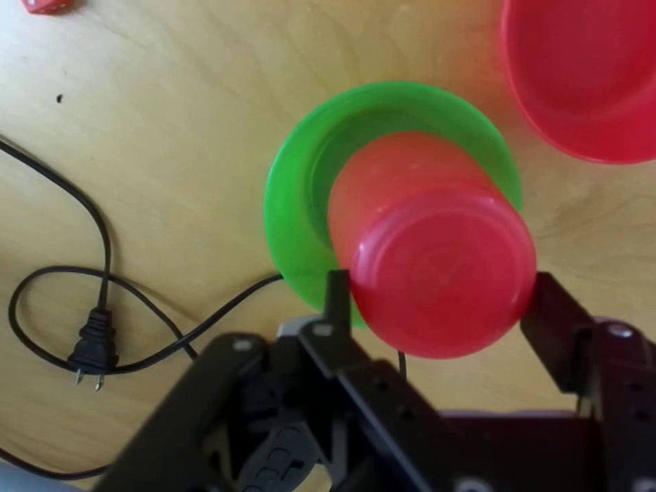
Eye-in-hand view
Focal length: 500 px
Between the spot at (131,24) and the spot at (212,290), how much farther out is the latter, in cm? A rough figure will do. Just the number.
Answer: 5
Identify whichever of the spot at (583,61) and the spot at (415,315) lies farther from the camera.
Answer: spot at (583,61)
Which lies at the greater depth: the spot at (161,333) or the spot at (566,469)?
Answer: spot at (161,333)
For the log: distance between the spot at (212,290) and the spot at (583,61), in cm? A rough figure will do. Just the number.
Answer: 23
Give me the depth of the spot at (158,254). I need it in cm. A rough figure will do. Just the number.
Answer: 29
